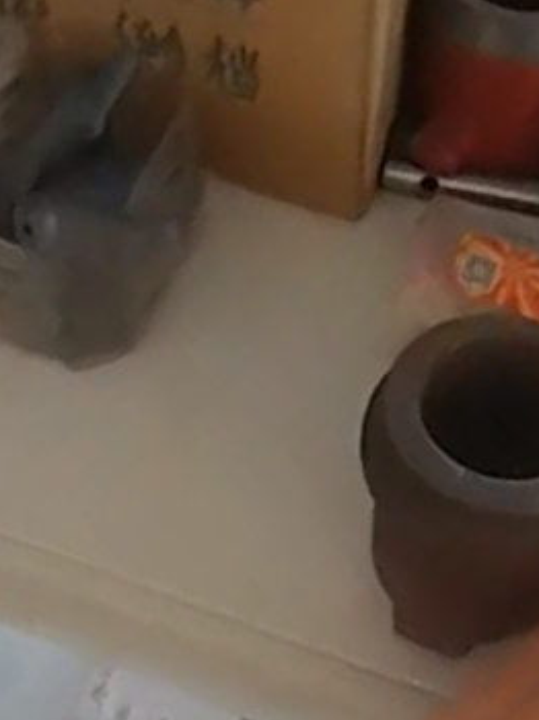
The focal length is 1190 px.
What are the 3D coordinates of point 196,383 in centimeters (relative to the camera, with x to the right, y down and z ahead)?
(-2.5, 0.8, 41.5)

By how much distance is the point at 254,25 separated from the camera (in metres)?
0.39

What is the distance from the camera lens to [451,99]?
440 millimetres

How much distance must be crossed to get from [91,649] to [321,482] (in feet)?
0.31

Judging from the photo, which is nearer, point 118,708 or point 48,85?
point 48,85

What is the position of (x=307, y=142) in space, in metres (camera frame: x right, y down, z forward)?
(0.014, -0.079, 0.430)

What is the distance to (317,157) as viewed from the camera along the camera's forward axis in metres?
0.44

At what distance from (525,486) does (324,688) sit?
0.10 metres

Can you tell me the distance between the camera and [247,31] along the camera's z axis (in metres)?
0.40

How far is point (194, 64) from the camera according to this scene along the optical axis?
0.42m

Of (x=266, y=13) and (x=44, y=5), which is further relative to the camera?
(x=44, y=5)

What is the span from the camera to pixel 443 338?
0.33 metres

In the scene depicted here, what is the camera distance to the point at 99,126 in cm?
41.3

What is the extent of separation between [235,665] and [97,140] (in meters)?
0.18

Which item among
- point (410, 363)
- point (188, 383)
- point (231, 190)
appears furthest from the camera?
point (231, 190)

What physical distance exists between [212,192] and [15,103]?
0.09 m

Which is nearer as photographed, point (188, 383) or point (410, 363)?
point (410, 363)

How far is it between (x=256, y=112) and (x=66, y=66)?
0.223 feet

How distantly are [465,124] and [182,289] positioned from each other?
0.402ft

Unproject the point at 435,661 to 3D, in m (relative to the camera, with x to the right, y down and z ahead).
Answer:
(0.048, 0.088, 0.349)

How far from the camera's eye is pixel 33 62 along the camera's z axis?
16.60 inches

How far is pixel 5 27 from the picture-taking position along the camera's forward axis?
0.44m

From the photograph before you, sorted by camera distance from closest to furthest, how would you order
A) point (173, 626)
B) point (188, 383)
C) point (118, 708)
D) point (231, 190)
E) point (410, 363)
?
point (410, 363) < point (173, 626) < point (188, 383) < point (231, 190) < point (118, 708)
